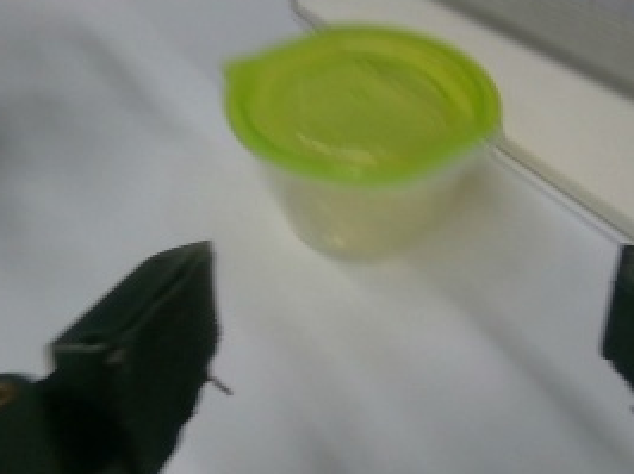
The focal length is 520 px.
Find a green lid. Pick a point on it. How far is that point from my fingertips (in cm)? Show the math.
Where the fingertips would meet: pixel (399, 289), depth ≈ 11.2 cm
Green lid: pixel (361, 103), depth ≈ 21.1 cm
Forward = object depth − fingertip depth = 21.1 − 11.2 = 9.9 cm
Right of the fingertips ≈ -0.8 cm
Down from the fingertips ≈ -6.9 cm
Straight-line distance = √(forward² + right² + down²) = √(9.9² + (-0.8)² + (-6.9)²) = 12.1 cm
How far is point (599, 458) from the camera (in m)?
0.17
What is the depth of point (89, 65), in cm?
33.5
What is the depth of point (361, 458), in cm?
17.2
